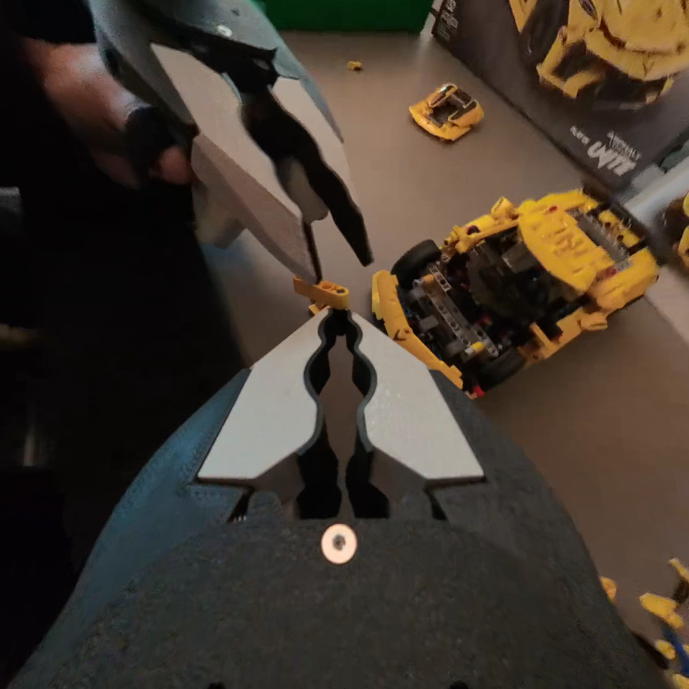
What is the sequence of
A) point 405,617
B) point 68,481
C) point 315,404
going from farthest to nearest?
point 68,481, point 315,404, point 405,617

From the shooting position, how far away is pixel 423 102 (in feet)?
1.24

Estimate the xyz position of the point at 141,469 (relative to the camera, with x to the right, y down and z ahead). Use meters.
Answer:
(-0.104, 0.064, 0.148)

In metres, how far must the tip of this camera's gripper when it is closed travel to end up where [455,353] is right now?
0.09

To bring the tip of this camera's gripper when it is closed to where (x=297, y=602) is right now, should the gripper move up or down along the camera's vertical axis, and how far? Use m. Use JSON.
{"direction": "down", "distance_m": 0.054}

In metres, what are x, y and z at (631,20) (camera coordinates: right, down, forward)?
(0.315, -0.356, 0.317)

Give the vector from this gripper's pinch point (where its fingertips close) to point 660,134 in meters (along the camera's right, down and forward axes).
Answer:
(0.370, -0.230, 0.185)

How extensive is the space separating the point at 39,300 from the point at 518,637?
25.1 cm

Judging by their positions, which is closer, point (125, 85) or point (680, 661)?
point (125, 85)

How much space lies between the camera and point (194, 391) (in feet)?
0.55

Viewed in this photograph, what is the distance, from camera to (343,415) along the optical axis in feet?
0.66

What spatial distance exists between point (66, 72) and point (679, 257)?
0.51 m

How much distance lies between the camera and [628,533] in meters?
0.21

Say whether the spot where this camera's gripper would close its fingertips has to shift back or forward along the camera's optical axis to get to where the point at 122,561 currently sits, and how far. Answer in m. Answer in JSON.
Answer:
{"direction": "back", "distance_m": 0.101}

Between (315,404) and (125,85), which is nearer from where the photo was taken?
(315,404)

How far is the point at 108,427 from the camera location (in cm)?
15.2

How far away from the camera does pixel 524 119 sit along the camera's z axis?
0.43 m

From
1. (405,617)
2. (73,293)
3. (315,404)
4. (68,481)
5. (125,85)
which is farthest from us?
(73,293)

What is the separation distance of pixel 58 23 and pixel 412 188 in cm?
28.1

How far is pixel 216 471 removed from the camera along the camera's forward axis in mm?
65

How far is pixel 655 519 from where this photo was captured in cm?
21.8

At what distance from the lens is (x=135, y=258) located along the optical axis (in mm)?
194

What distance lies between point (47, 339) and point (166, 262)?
0.08 metres

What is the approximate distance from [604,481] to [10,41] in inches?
18.38

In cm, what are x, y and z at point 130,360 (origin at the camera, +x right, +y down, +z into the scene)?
(-12.4, 0.9, 16.8)

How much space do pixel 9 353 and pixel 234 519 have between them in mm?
218

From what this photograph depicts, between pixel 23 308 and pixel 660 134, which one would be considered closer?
pixel 23 308
